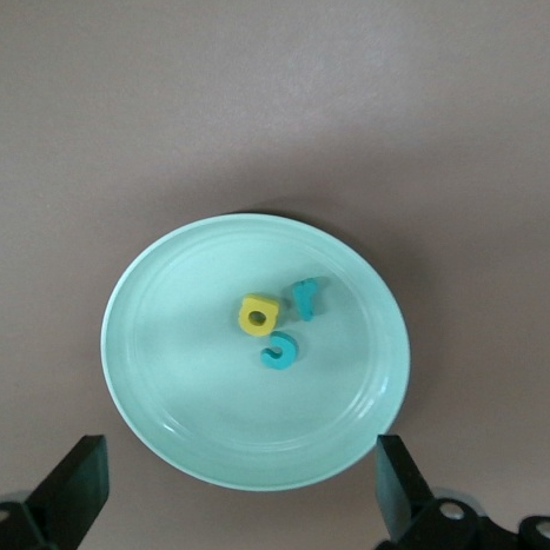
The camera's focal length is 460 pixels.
Q1. To get my fingers lined up with the green plate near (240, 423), which way and how far do I move sideways? Measure in centimeters. Just the number. Count left as positive.
A1. 1.2

Q2. What forward distance along the gripper's pointing direction separates the fingertips from the green plate? Measure in centimeters. Just the number.
A2. 15.3

